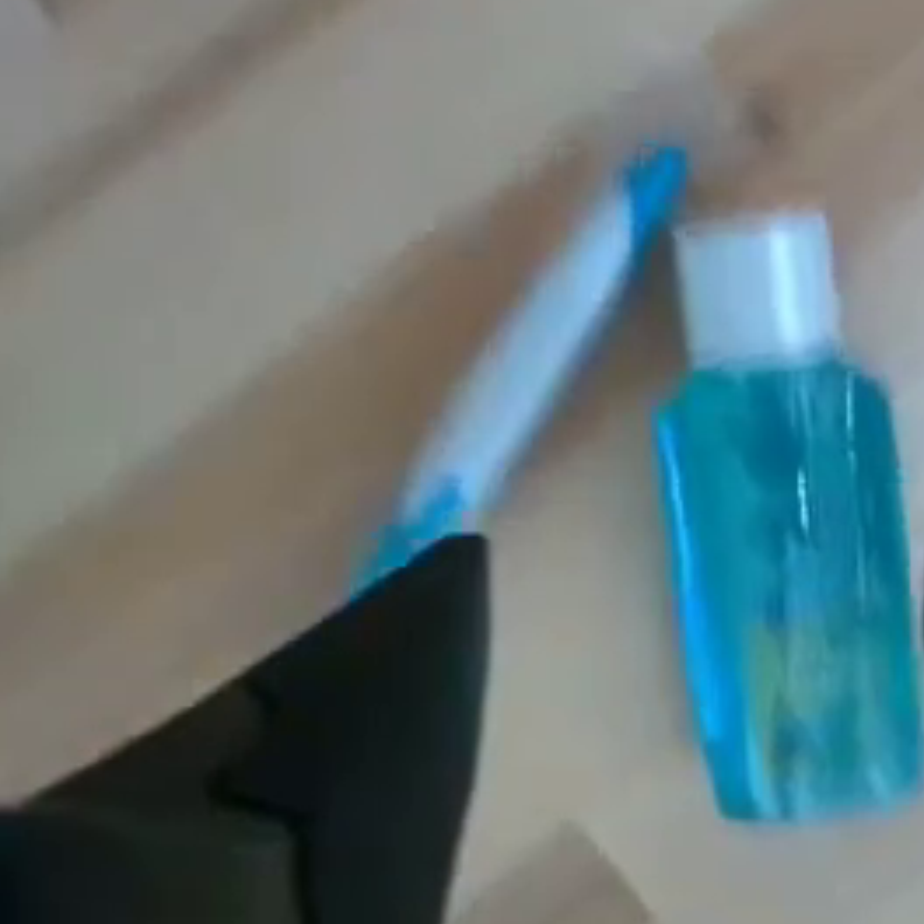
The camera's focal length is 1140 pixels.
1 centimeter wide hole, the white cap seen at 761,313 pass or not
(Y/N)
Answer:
N
